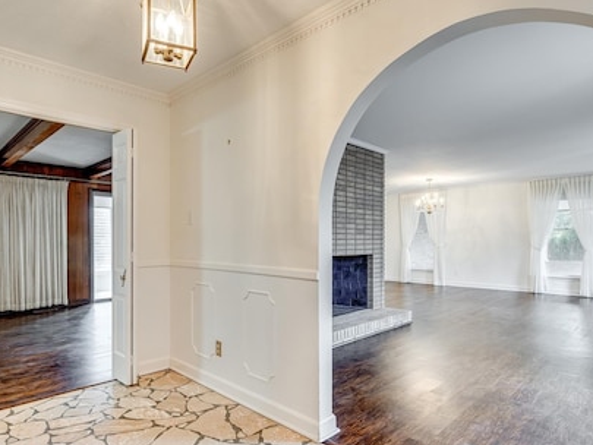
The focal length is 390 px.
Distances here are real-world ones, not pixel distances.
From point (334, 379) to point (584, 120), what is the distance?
13.7ft

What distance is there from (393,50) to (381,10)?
0.86 ft

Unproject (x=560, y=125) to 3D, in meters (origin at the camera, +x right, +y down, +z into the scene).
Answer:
(3.18, -1.17, 4.86)

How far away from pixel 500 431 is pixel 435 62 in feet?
8.88

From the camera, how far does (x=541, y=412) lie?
2838mm

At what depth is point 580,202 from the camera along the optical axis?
8.34m

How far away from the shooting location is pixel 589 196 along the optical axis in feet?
27.1

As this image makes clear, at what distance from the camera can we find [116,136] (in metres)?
3.56

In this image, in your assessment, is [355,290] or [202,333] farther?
[355,290]

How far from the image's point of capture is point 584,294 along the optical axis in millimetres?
8234

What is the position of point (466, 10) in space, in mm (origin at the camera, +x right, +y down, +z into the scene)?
(793, -990, 1895)

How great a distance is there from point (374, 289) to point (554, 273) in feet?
17.7

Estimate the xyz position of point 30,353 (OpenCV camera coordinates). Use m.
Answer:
(-2.97, 1.46, 4.22)

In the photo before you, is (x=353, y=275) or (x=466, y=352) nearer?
(x=466, y=352)

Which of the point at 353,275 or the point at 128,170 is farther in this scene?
the point at 353,275

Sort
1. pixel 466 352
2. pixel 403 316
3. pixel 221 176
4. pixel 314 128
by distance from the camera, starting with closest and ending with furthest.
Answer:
pixel 314 128, pixel 221 176, pixel 466 352, pixel 403 316

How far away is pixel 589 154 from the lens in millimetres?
6552

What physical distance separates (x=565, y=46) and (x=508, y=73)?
0.49 metres

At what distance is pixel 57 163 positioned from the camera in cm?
693

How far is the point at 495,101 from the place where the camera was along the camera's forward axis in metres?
4.03

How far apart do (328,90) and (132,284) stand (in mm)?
2314

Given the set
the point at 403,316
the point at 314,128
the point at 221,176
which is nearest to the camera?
the point at 314,128

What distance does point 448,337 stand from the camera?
16.3 feet
